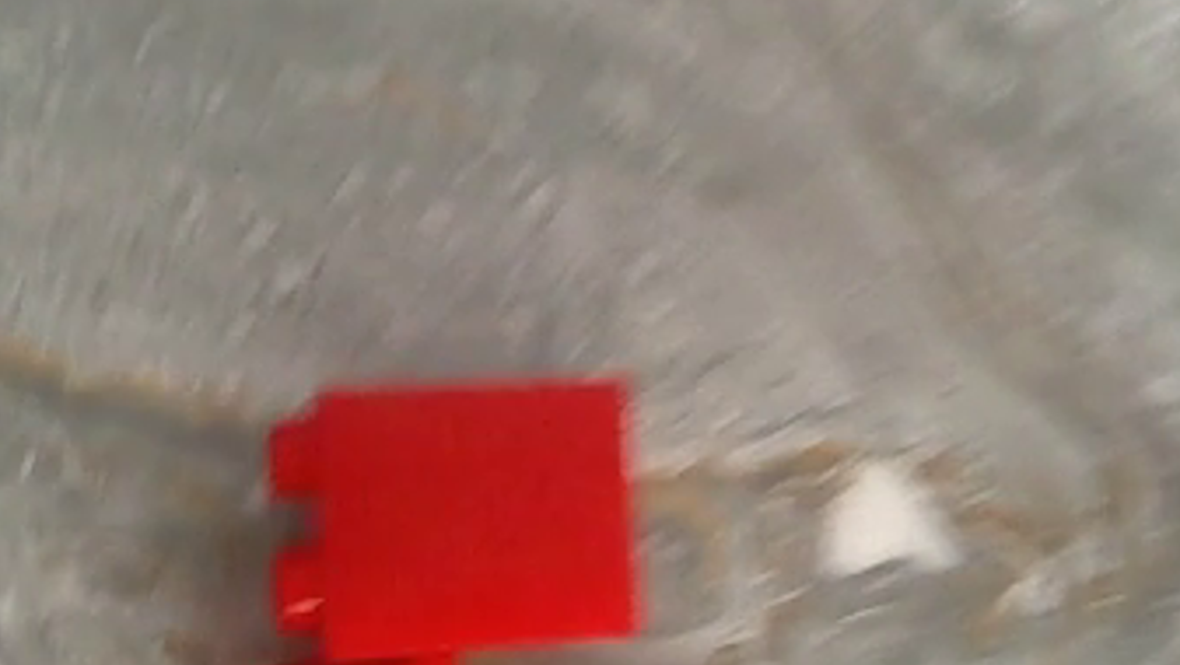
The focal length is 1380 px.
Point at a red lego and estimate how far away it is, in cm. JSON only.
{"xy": [470, 505], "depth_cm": 16.3}
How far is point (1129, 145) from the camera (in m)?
0.23
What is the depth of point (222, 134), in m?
0.19
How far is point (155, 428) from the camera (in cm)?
18.6
